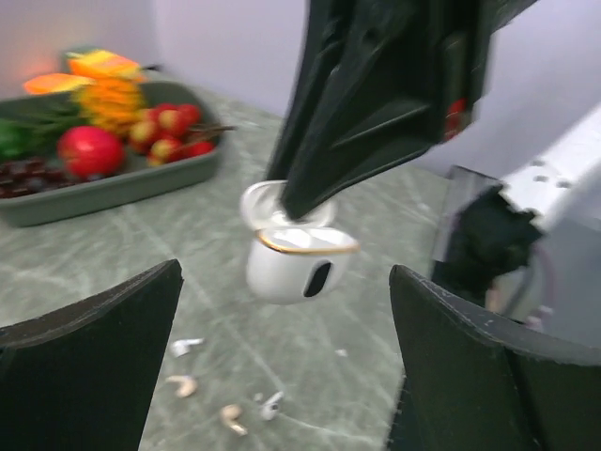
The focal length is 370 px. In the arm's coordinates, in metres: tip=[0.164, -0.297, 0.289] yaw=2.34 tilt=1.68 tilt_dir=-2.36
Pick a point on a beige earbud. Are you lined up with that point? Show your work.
Beige earbud: pixel (230, 412)
Where the gripper would land if lowered vertically: (284, 271)
Offset right in the image ≈ -0.023 m
Offset up in the image ≈ 0.034 m, ignoring height (the point only appears below the landing spot because of the viewpoint)
Image right, in the arm's axes = (cos(yaw), sin(yaw)) = (cos(2.34), sin(2.34)) = (-0.696, 0.718)
Image up, in the arm's axes = (-sin(yaw), cos(yaw)) = (-0.718, -0.696)
Move = offset right × image right + offset up × image up = -0.023 × (-0.696, 0.718) + 0.034 × (-0.718, -0.696) = (-0.008, -0.040) m
Goal = tip + move = (0.164, -0.297) + (-0.008, -0.040) = (0.156, -0.337) m
Length of the move = √((-0.008)² + (-0.040)²) = 0.041 m
Lined up (within 0.02 m)? 0.041 ≥ 0.02, so no
